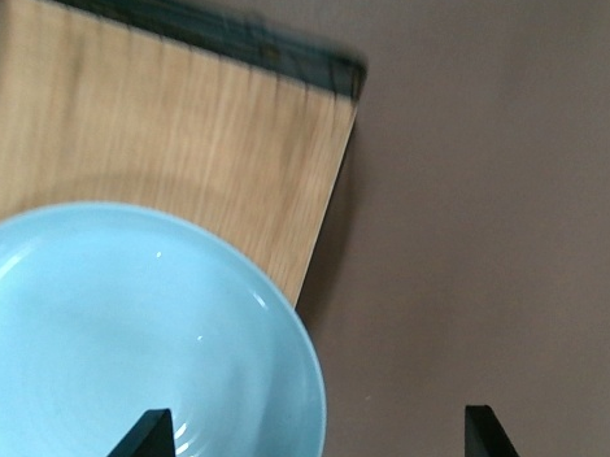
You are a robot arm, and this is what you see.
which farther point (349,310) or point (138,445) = Point (349,310)
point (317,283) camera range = 40 cm
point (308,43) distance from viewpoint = 36 cm
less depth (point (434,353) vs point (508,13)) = Point (508,13)
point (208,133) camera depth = 22 cm
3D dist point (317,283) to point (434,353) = 11 cm
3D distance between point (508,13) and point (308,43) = 14 cm
